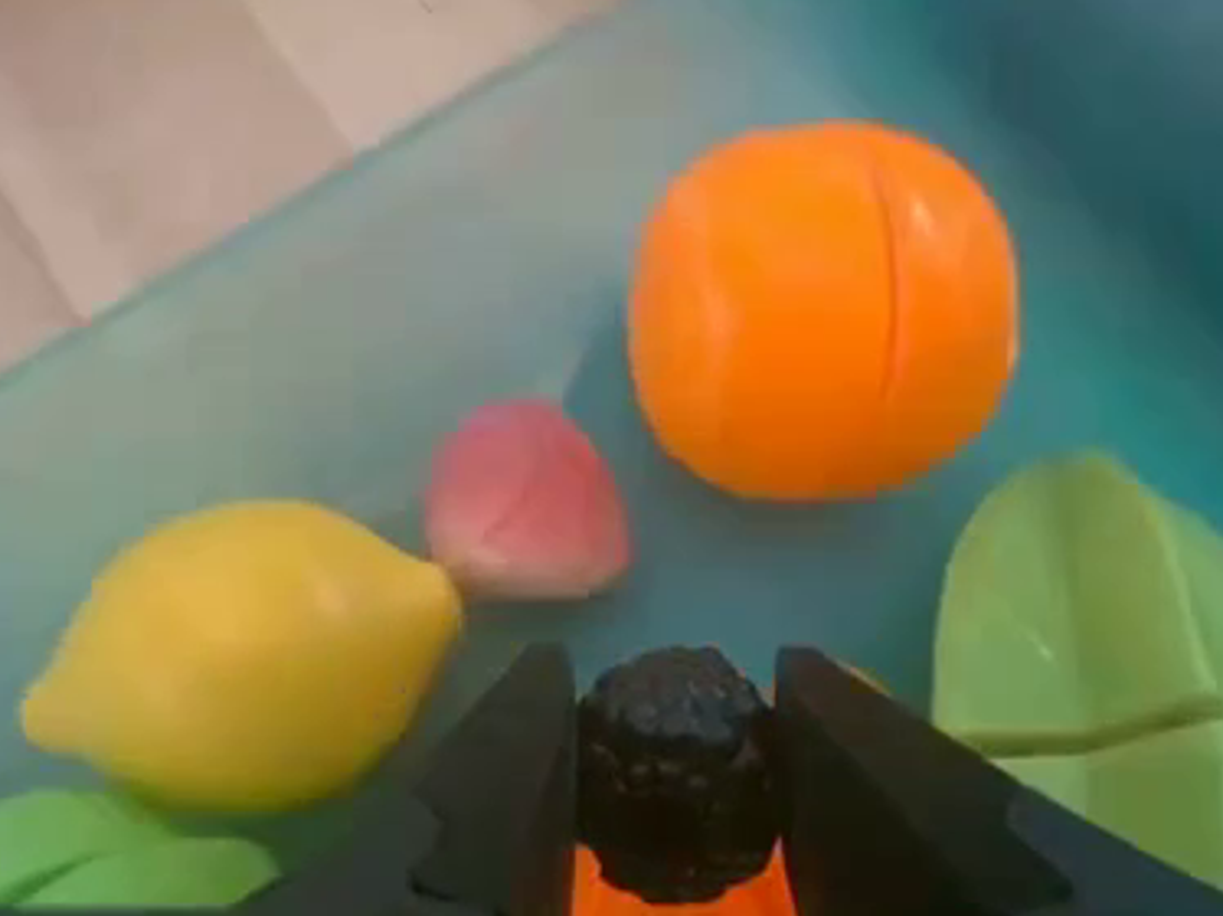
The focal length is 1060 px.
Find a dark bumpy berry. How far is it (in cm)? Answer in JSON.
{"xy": [675, 767], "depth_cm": 9.5}
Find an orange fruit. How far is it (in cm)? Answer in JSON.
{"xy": [819, 305], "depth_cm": 13.6}
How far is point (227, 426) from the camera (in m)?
0.188
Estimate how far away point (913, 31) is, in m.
0.189
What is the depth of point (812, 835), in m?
0.089
